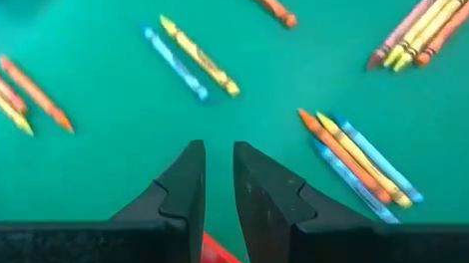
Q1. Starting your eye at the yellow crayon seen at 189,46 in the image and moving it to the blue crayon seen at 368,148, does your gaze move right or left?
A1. right

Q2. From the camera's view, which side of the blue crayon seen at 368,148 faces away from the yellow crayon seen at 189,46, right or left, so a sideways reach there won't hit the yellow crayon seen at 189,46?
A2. right

